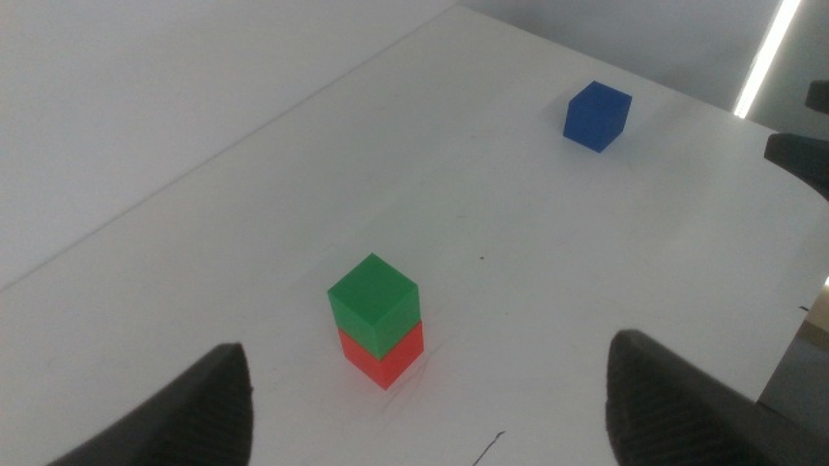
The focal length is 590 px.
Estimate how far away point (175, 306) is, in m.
0.61
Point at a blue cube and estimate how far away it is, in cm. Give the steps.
Location: (600, 105)
Opposite edges: (584, 144), (608, 87)
Apparent size = √((608 - 584)² + (144 - 87)²) = 62 px
Physical size ≈ 6.9 cm
Distance from the camera = focal length × physical size / apparent size = 590 × 6.9 / 62 = 65.7 cm
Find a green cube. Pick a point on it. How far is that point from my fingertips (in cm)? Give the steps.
Where the fingertips would meet: at (433, 385), depth ≈ 11.9 cm
Green cube: at (376, 302), depth ≈ 44.4 cm
Ahead = object depth - fingertip depth = 44.4 - 11.9 = 32.5 cm
Right of the fingertips ≈ -3.3 cm
Down from the fingertips ≈ 2.1 cm
Straight-line distance = √(ahead² + right² + down²) = √(32.5² + (-3.3)² + 2.1²) = 32.7 cm
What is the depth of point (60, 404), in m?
0.54
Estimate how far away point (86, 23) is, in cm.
54.3
